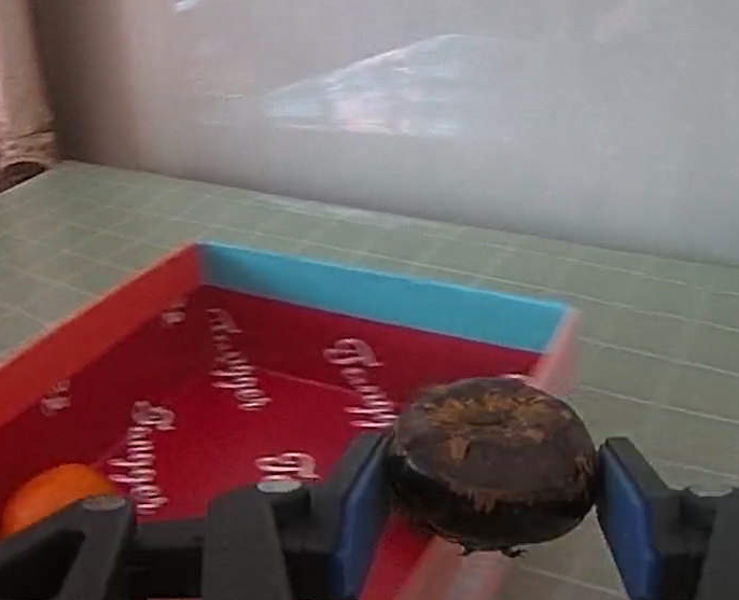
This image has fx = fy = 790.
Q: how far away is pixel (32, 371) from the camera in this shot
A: 11 inches.
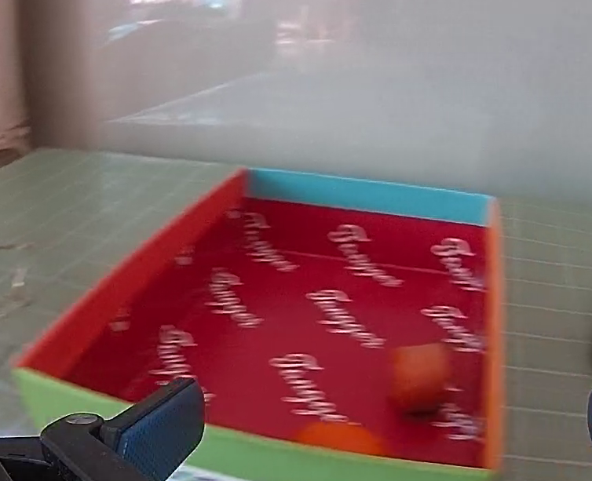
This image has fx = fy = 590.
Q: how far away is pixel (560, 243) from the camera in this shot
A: 16 inches.
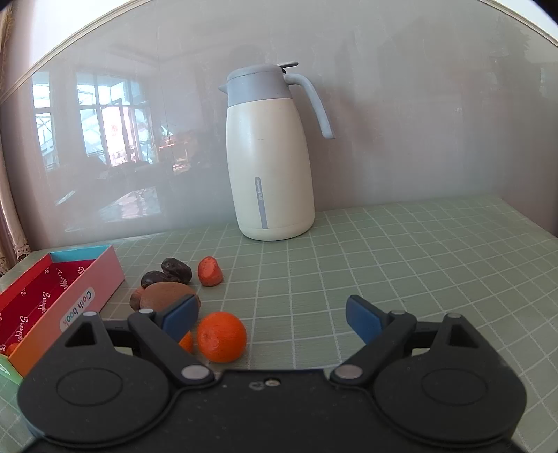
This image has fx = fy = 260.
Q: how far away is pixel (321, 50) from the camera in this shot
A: 15 inches.
